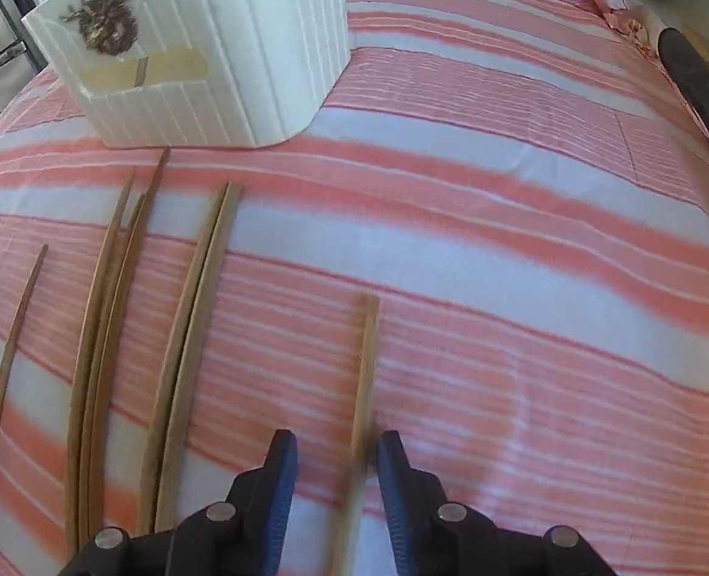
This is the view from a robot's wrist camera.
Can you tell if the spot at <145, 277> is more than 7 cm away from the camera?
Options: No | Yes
Yes
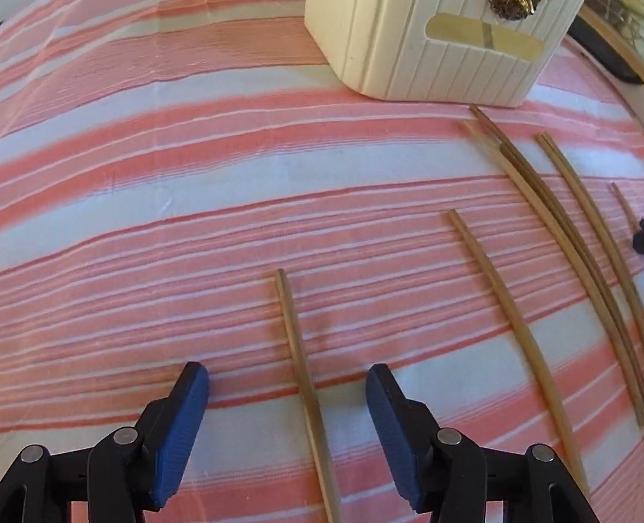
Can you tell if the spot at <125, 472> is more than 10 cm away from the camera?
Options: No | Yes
No
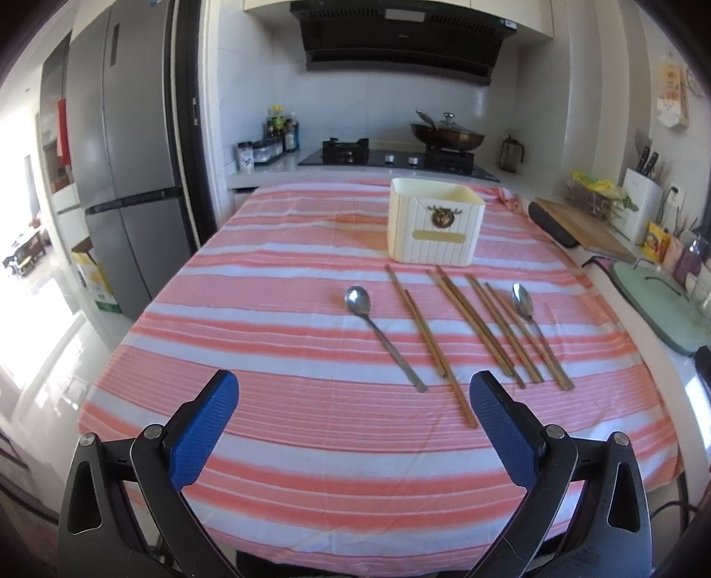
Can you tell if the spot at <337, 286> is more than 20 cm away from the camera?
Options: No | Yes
Yes
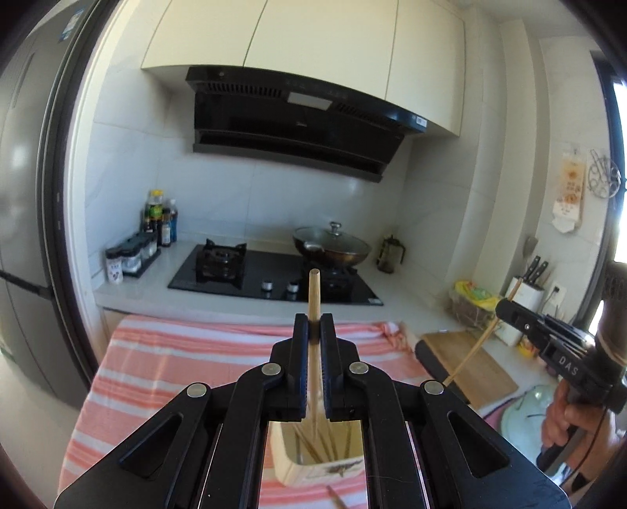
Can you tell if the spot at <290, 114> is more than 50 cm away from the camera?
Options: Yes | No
Yes
